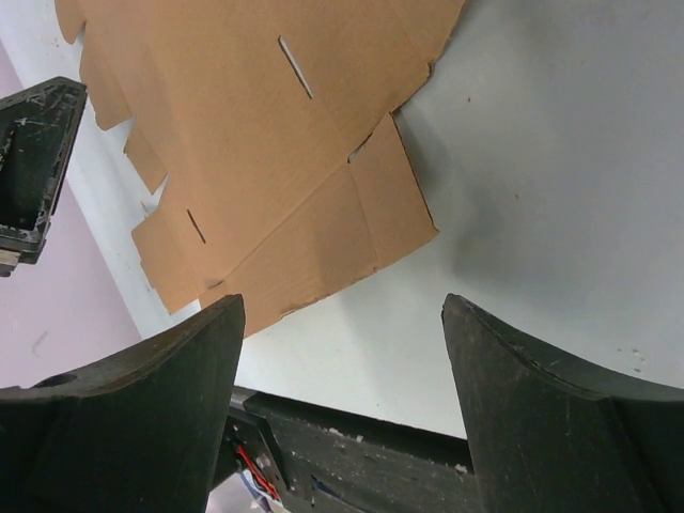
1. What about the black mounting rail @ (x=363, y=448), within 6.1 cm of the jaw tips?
No
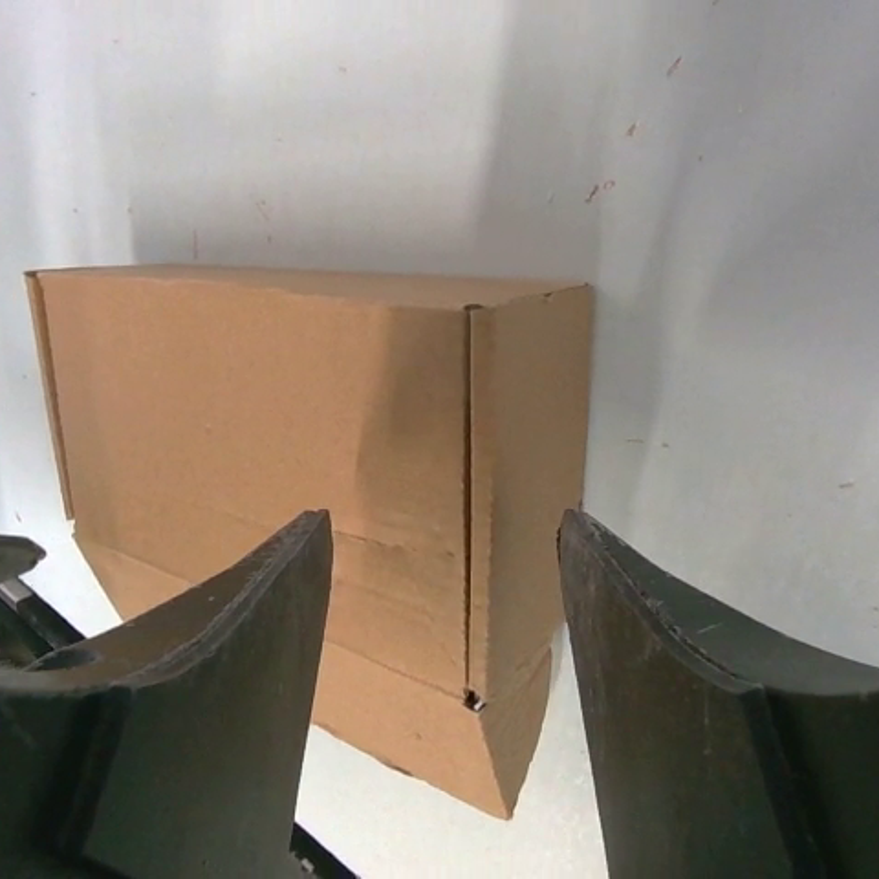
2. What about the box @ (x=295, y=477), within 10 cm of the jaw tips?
Yes
